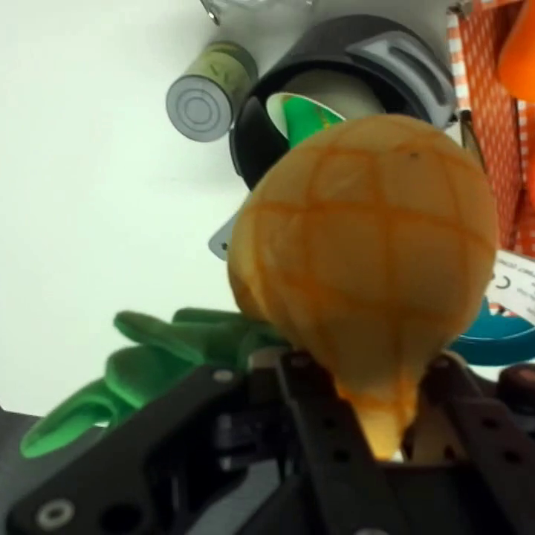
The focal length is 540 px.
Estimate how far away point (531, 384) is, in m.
0.116
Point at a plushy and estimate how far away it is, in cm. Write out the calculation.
Pixel: (362, 244)
Endpoints: (307, 350), (436, 129)
Span in the image = sqrt((436 - 307)**2 + (350 - 129)**2) = 256 px
Physical span ~ 6.5 cm
Distance = focal length * physical span / span in the image = 540 * 6.5 / 256 = 13.7 cm
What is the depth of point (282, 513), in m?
0.086
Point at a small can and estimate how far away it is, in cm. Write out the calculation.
Pixel: (206, 93)
Endpoints: (188, 68), (236, 112)
Span in the image = sqrt((236 - 188)**2 + (112 - 68)**2) = 65 px
Physical span ~ 3.8 cm
Distance = focal length * physical span / span in the image = 540 * 3.8 / 65 = 31.6 cm
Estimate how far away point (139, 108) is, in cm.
41.7
